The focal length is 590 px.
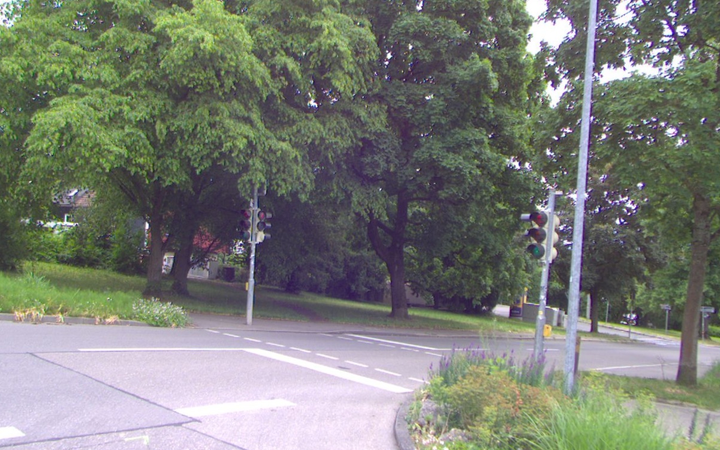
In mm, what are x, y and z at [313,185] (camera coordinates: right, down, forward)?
(-1384, -1096, 17233)

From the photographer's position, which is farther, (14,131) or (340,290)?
(340,290)

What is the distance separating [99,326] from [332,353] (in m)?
4.65

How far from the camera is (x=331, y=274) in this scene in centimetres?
4398

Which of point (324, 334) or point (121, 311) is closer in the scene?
point (121, 311)

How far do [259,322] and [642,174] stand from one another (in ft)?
34.7

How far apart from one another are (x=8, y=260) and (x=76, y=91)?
35.7 ft

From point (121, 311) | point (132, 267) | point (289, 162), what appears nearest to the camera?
point (121, 311)

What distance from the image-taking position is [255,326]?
1559 cm

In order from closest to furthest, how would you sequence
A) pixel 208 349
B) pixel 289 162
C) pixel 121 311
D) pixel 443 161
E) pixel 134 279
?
1. pixel 208 349
2. pixel 121 311
3. pixel 289 162
4. pixel 443 161
5. pixel 134 279

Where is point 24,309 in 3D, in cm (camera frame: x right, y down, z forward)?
(-616, 148, 1032)

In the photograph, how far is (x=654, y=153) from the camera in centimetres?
1050

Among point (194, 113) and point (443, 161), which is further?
point (443, 161)

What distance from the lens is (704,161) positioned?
412 inches

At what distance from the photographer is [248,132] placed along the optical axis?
14.5m

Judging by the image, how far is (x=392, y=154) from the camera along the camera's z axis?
1929 cm

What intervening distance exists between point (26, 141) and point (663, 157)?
12.7 metres

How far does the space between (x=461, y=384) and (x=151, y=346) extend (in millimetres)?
5160

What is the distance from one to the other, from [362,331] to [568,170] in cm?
787

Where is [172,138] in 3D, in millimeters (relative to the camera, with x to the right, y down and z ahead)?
(-4695, -2086, 14595)

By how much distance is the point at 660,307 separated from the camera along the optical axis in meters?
66.7

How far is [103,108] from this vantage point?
13.4 m

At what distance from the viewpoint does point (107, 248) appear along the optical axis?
33.3m
